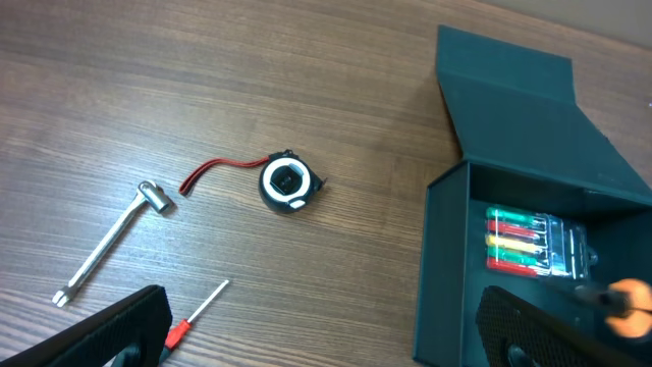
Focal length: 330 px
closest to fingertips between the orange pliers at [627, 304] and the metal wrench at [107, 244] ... the orange pliers
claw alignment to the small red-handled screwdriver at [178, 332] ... left 5.0 in, down 6.7 in
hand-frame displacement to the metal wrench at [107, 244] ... left 8.1 in, down 4.5 in, forward 7.1 in
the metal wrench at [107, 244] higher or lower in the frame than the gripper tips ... higher
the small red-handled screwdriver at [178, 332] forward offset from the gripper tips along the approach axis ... 5.1 in
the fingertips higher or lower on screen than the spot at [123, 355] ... higher
